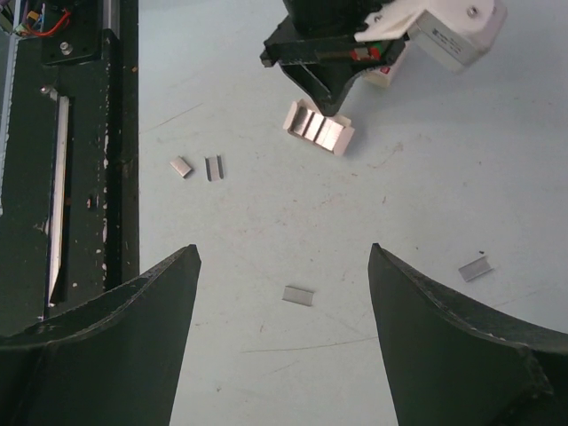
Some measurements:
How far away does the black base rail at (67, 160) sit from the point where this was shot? 415 millimeters.
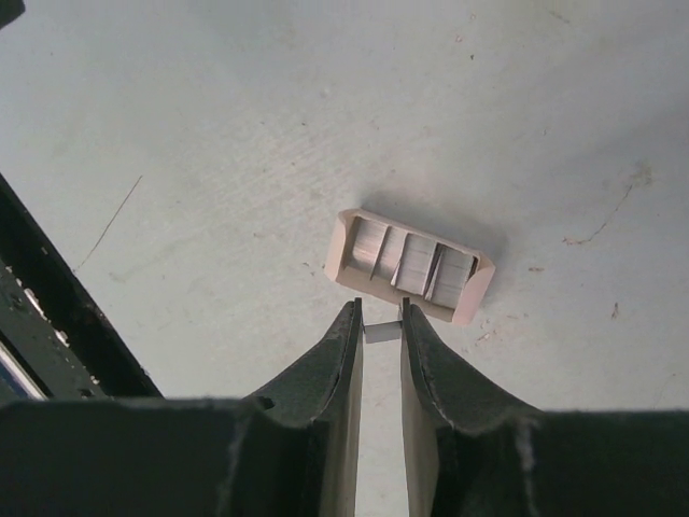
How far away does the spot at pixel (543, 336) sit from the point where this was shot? 196 millimeters.
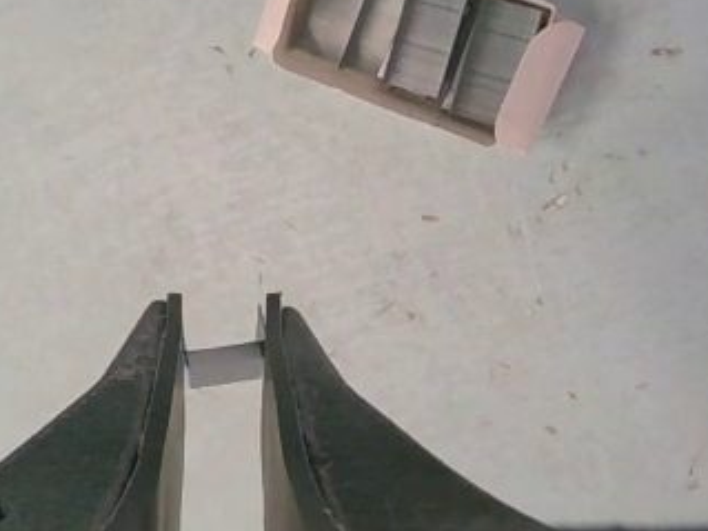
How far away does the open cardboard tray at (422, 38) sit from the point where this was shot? 211 millimeters.
